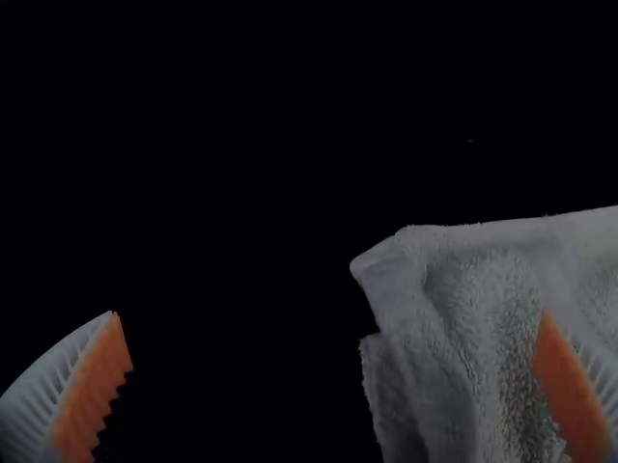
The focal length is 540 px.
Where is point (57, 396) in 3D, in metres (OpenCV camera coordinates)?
(-0.054, 0.030, 0.085)

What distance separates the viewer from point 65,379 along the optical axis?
0.292 ft

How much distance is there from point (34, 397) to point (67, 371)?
0.035 feet

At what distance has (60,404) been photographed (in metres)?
0.08

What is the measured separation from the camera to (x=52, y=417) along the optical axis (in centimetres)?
8.1

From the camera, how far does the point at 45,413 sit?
81 millimetres

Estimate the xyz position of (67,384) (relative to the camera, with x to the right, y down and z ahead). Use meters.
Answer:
(-0.053, 0.028, 0.088)

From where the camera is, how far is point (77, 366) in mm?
93

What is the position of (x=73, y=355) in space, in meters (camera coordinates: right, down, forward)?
(-0.055, 0.024, 0.096)

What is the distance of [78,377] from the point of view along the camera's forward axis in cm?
9.1

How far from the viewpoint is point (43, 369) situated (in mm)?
88

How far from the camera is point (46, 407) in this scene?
0.08 meters

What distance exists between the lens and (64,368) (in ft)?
0.30
